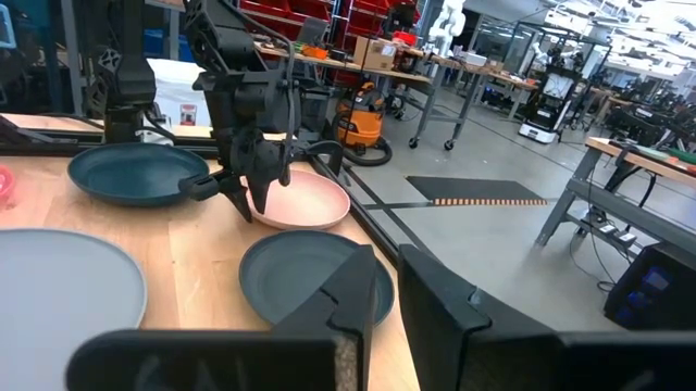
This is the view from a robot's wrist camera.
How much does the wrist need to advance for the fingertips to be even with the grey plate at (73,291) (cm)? 19.9 centimetres.
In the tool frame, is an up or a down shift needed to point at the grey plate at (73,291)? Down.
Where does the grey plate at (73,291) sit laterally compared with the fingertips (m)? 0.289 metres left.
